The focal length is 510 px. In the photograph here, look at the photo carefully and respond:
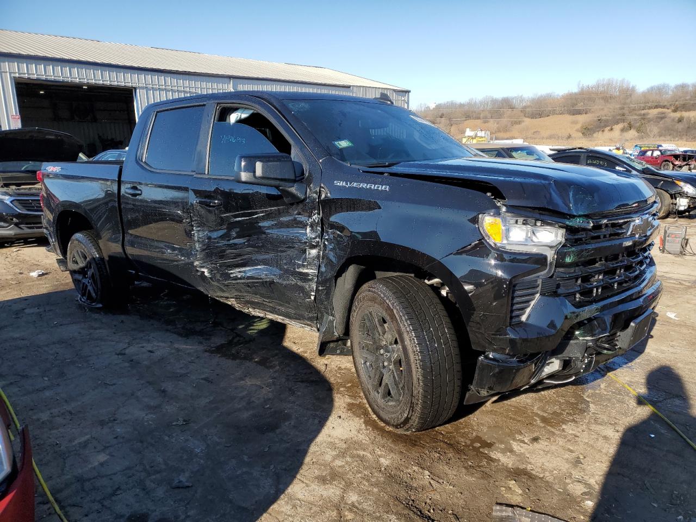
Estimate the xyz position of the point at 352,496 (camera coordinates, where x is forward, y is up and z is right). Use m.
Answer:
(2.43, -1.11, 0.02)

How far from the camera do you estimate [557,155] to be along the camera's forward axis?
35.7ft

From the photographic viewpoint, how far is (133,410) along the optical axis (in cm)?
320

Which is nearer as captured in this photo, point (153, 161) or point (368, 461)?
point (368, 461)

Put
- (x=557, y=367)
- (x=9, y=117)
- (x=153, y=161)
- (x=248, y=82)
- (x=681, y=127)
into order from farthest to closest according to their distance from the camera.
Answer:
(x=681, y=127)
(x=248, y=82)
(x=9, y=117)
(x=153, y=161)
(x=557, y=367)

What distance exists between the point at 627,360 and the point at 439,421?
204cm

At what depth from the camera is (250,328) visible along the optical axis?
15.3 feet

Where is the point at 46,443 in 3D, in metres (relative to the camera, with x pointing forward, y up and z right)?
(2.84, -1.01, -1.66)

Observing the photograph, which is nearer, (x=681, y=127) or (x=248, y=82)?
(x=248, y=82)

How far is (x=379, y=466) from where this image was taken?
2.65 meters

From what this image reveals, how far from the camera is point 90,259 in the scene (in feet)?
16.2

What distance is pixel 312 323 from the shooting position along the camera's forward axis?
3320 millimetres

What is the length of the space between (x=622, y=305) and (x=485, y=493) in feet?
3.93

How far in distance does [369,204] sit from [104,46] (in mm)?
26265

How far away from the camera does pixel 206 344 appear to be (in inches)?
169

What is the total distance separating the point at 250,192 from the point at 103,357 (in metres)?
1.85

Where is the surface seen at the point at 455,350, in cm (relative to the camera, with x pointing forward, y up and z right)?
(260, -45, 54)

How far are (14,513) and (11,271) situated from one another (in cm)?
657

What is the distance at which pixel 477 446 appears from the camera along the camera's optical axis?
284cm

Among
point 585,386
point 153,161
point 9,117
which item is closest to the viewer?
point 585,386

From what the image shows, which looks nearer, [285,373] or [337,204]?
[337,204]

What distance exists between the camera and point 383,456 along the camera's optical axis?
2736mm

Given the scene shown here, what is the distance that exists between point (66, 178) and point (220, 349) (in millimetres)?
2469
